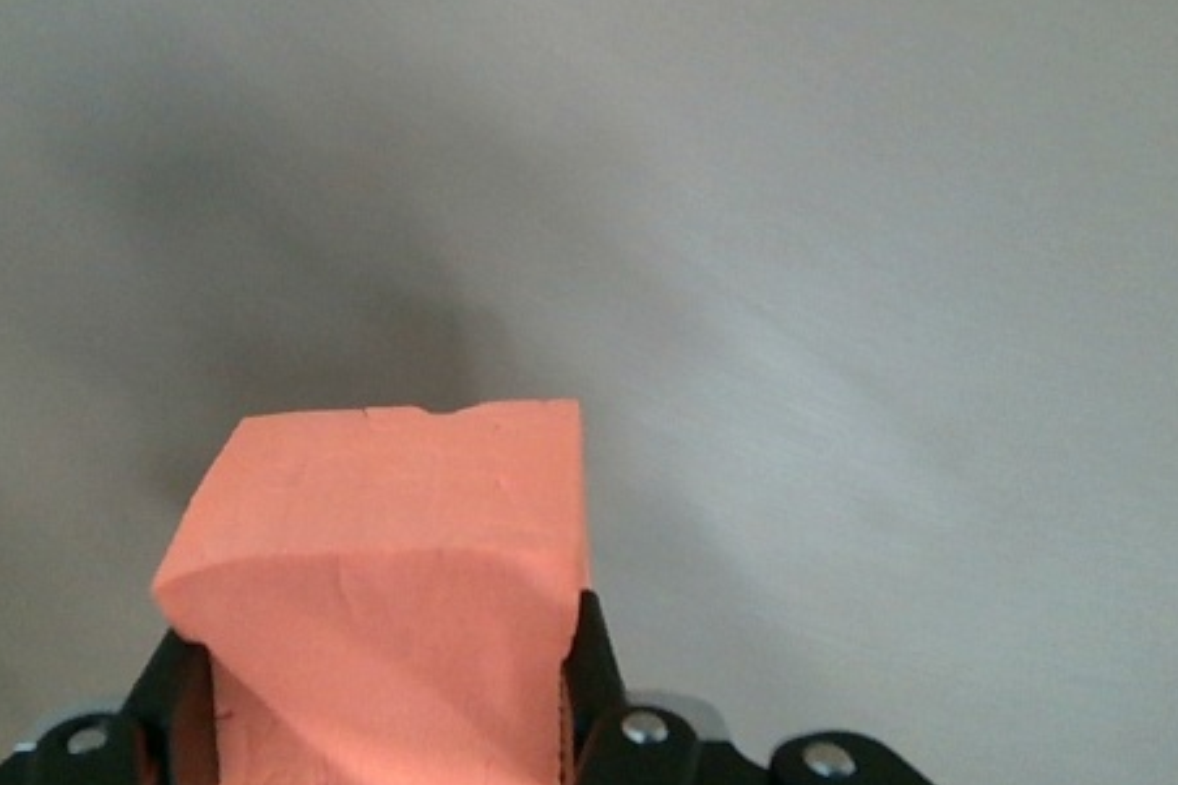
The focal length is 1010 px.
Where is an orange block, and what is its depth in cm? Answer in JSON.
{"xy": [376, 569], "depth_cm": 13.2}
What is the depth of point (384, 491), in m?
0.145
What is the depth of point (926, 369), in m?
0.247
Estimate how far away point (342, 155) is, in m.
0.259
